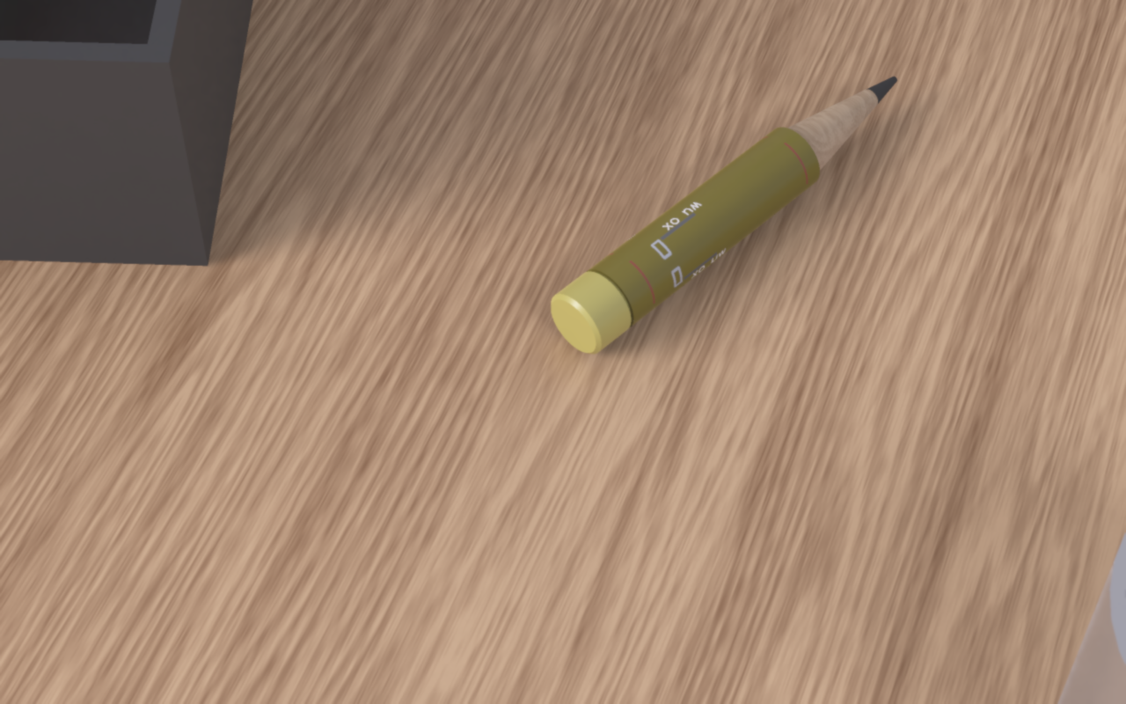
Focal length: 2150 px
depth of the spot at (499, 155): 59 cm.
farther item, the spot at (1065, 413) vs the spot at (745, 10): The spot at (745, 10).
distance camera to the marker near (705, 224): 56 cm.
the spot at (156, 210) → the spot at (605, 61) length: 14 cm.
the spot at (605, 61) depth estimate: 62 cm.
